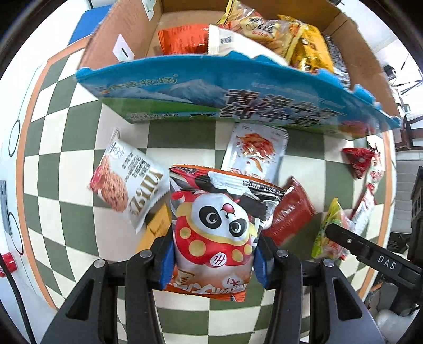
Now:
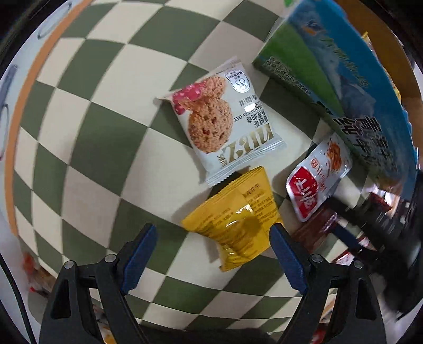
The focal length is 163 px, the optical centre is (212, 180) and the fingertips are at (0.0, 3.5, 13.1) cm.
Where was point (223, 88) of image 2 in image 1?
[108, 163]
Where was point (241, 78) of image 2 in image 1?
[116, 148]
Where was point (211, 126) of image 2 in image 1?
[114, 193]
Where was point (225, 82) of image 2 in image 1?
[108, 157]
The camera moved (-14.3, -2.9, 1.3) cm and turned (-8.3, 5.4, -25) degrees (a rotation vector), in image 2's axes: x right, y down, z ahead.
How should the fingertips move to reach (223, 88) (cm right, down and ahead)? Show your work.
In image 1: (108, 163)
Lens distortion: too large to triangulate
Depth by eye ≈ 12.4 cm
Right of the camera ≈ 0.9 cm
Down from the camera ≈ -7.9 cm
Offset = (right, down, depth) - fingertips = (0.9, -7.9, 12.4) - (0.0, 3.5, 13.1) = (0.9, -11.4, -0.7) cm
Between the fingers? no
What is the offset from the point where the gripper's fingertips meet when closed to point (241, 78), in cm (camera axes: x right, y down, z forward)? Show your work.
In image 1: (116, 148)
Lens distortion: too large to triangulate
Depth by eye ≈ 12.3 cm
Right of the camera ≈ 2.6 cm
Down from the camera ≈ -9.0 cm
Offset = (right, down, depth) - fingertips = (2.6, -9.0, 12.3) - (0.0, 3.5, 13.1) = (2.6, -12.5, -0.8) cm
Between the fingers? no
